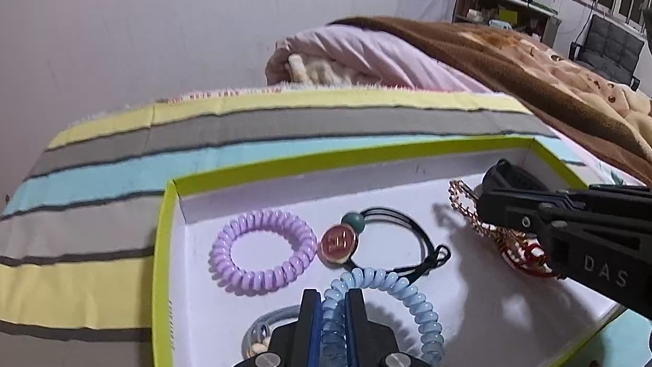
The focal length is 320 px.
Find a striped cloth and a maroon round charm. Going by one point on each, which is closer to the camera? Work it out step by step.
Striped cloth: pixel (78, 268), depth: about 14.4 cm
Maroon round charm: pixel (339, 240), depth: about 16.7 cm
Depths: 14.4 < 16.7
Closer: striped cloth
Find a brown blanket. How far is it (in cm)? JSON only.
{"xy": [577, 108], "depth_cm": 49.2}
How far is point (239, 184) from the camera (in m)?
0.174
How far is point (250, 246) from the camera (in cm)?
16.6
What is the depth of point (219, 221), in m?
0.178
